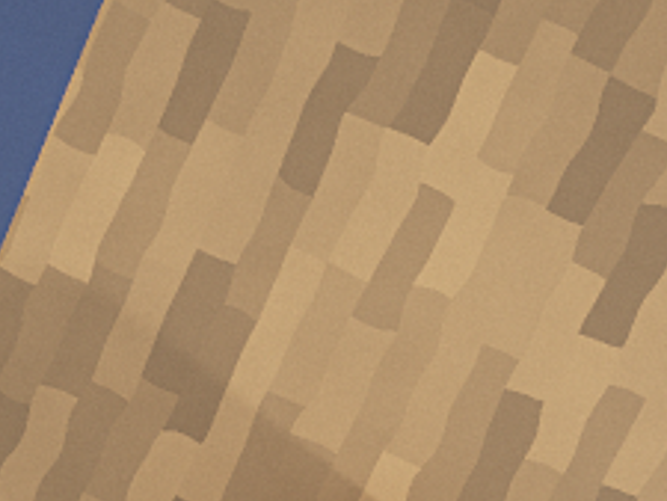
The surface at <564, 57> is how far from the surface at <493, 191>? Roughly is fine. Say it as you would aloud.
three centimetres

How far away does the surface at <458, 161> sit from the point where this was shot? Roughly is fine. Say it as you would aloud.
thirty-four centimetres

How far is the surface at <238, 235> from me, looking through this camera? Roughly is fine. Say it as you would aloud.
thirty-four centimetres

